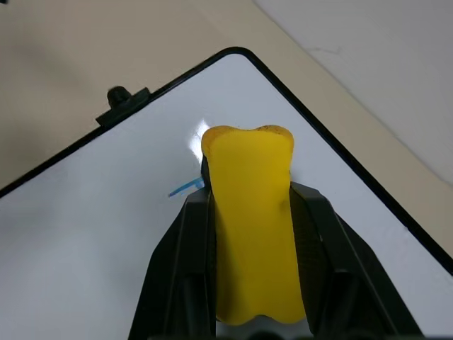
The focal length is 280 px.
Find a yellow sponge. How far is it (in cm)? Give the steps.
Position in the image: (249, 212)
Edge pixels: (246, 130), (258, 315)
Size in the image = √((258 - 246)² + (315 - 130)²) = 185 px
Actual size ≈ 6.1 cm
Distance = focal length · actual size / size in the image = 280 · 6.1 / 185 = 9.2 cm
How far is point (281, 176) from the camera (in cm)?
9.6
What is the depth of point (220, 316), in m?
0.090
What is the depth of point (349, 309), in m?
0.064
